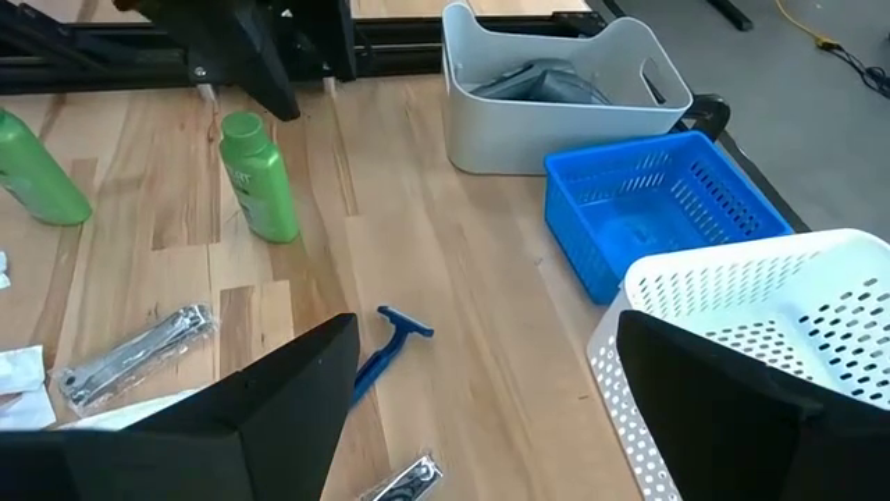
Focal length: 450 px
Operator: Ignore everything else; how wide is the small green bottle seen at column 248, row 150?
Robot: 1.3 in.
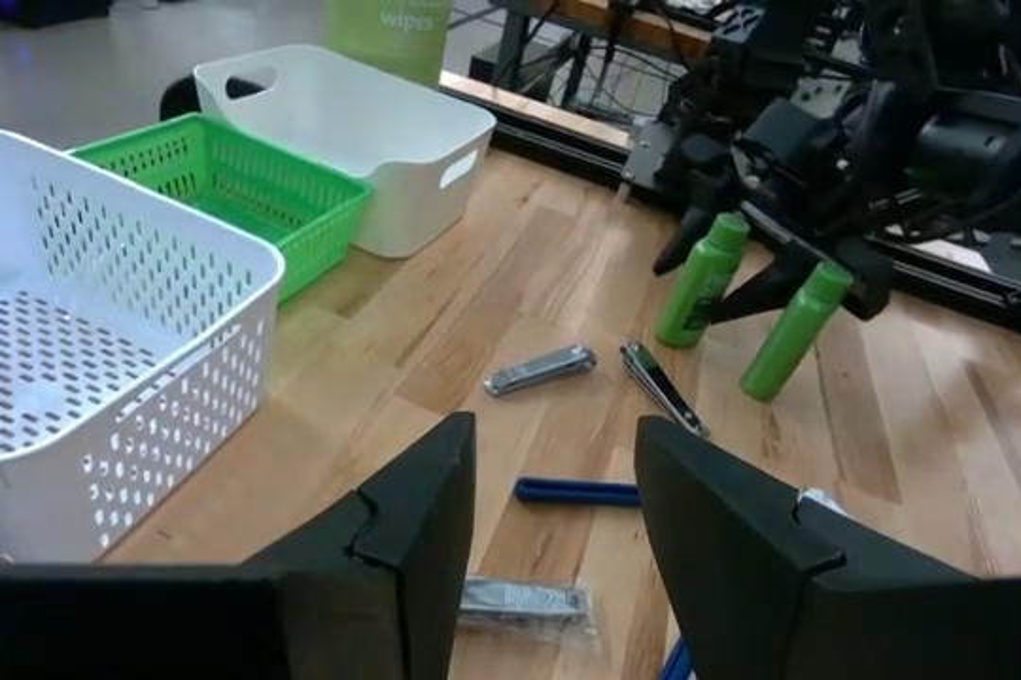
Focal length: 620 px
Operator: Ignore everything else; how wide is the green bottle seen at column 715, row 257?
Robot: 1.3 in.
